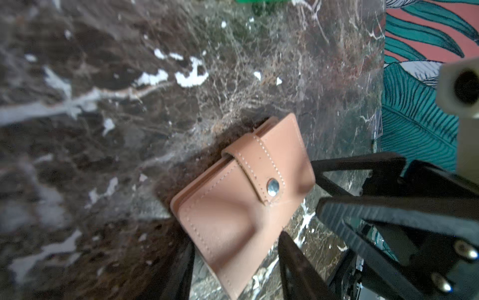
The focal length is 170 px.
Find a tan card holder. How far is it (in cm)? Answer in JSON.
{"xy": [233, 209], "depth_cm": 9.1}
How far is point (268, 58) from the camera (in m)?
0.137
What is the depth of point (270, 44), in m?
0.137
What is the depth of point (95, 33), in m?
0.067
